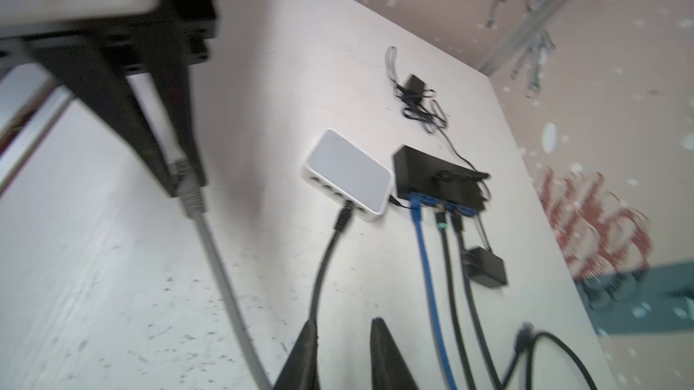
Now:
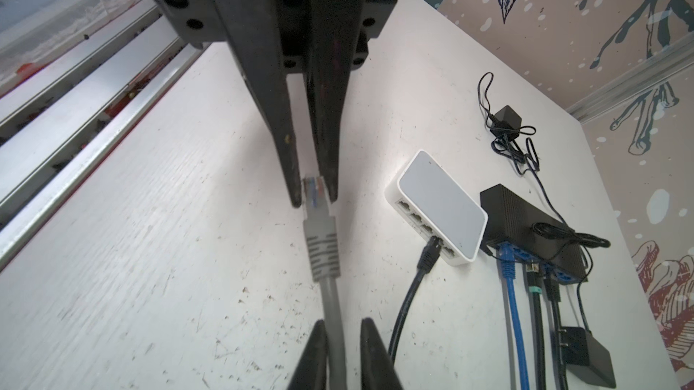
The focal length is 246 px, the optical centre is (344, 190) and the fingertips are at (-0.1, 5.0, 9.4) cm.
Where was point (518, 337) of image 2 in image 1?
[427, 266]
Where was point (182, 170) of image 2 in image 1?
[88, 189]
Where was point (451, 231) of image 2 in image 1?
[359, 193]
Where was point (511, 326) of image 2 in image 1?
[424, 259]
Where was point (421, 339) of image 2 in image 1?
[342, 285]
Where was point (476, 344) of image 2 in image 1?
[394, 279]
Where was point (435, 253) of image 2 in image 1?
[346, 214]
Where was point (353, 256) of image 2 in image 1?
[273, 232]
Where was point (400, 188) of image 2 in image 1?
[308, 166]
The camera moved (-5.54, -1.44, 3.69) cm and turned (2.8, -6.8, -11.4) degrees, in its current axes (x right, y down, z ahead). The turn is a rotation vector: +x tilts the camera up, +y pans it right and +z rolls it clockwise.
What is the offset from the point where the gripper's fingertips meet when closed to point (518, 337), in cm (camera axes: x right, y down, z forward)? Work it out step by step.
Same point in image 1: (427, 266)
Lens distortion: small
Without the rotation = (427, 266) rotated by (-2.8, 6.8, 11.4) degrees = (443, 302)
Parallax in x = 443 - 518 = -75 px
Pixels from centre = 443 - 344 = 99 px
Depth = (focal length · move right - pixels from centre · move ahead) / parallax = (246 · (-5.54) - 99 · 3.69) / (-75) = (-1362.84 - 365.31) / (-75) = -1728.15 / (-75) = 23.0 cm
Right of the camera ≈ 16.3 cm
Down from the camera ≈ 13.0 cm
From the fingertips = (right, down, depth) - fingertips = (16.3, 13.0, 23.0) - (-0.1, 5.0, 9.4) = (16.4, 8.0, 13.6) cm
Is that point where the fingertips would close? no
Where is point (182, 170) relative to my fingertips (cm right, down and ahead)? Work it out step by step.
Same point in image 1: (88, 189)
Lens distortion: small
Without the rotation = (88, 189) rotated by (-2.8, 6.8, 11.4) degrees = (146, 158)
Parallax in x = 146 - 182 = -36 px
Pixels from centre = 146 - 344 = -198 px
Depth = (focal length · move right - pixels from centre · move ahead) / parallax = (246 · (-5.54) - (-198) · 3.69) / (-36) = (-1362.84 - (-730.62)) / (-36) = -632.22 / (-36) = 17.6 cm
Right of the camera = (x - centre x) · depth / focal length = (182 - 344) · 17.6 / 246 = -11.6 cm
Down from the camera = (y - centre y) · depth / focal length = (170 - 190) · 17.6 / 246 = -1.4 cm
From the fingertips = (right, down, depth) - fingertips = (-11.6, -1.4, 17.6) - (-0.1, 5.0, 9.4) = (-11.5, -6.4, 8.2) cm
Is that point where the fingertips would close? no
